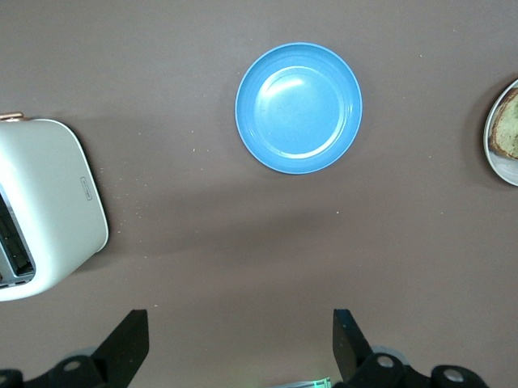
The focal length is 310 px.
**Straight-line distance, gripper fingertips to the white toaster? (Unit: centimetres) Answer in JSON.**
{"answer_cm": 34.7}

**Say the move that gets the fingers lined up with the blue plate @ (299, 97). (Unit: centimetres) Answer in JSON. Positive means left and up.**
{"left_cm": -7.0, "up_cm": 19.1}

